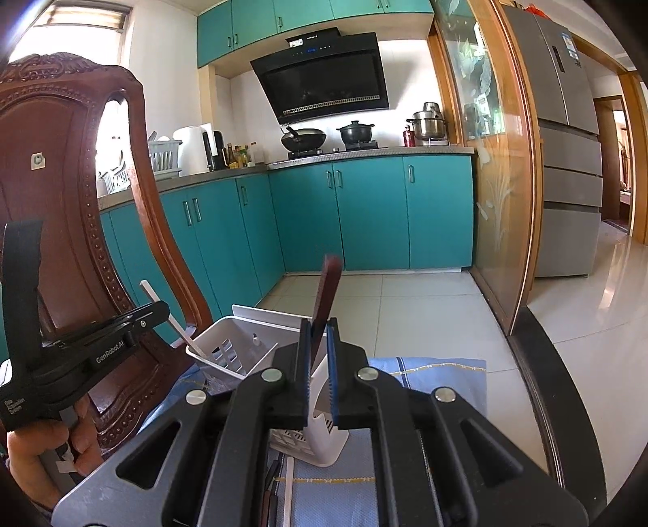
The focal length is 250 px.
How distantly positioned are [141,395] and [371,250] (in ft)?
4.691

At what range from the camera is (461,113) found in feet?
4.019

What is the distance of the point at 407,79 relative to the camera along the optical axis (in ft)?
4.724

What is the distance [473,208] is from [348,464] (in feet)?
4.779

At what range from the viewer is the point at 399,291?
1366 millimetres

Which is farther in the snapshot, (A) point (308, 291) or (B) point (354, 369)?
(A) point (308, 291)

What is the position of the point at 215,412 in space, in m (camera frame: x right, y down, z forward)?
(-0.033, 0.046, 0.062)

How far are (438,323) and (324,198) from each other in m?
0.948

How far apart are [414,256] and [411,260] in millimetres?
33

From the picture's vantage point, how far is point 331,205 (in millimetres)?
1474

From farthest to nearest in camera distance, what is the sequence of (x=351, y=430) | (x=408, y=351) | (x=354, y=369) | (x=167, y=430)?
(x=408, y=351)
(x=351, y=430)
(x=354, y=369)
(x=167, y=430)

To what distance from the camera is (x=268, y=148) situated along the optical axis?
1.867 meters

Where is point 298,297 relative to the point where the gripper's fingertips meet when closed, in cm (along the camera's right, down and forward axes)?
(-12.8, 16.2, 130.5)

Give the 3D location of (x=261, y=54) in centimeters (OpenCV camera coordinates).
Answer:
(-46.1, -162.5, 139.2)

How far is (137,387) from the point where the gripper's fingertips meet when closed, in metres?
0.282

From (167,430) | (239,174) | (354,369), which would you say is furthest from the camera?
(239,174)

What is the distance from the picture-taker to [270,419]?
64 millimetres

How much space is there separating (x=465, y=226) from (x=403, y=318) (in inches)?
27.23

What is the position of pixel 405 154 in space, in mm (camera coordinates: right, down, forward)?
(472, -609, 1246)

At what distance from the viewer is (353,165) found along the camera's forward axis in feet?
4.421

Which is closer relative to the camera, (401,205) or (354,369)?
(354,369)

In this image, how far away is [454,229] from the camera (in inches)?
52.34

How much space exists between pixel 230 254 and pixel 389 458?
1.177 metres

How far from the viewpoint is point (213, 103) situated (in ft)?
4.839

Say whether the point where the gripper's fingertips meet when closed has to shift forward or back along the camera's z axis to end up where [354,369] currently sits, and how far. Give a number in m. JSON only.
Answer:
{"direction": "back", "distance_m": 0.046}

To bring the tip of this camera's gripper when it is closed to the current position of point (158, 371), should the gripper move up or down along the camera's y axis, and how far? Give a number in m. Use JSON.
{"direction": "down", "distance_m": 0.111}

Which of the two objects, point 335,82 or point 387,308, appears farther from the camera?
point 335,82
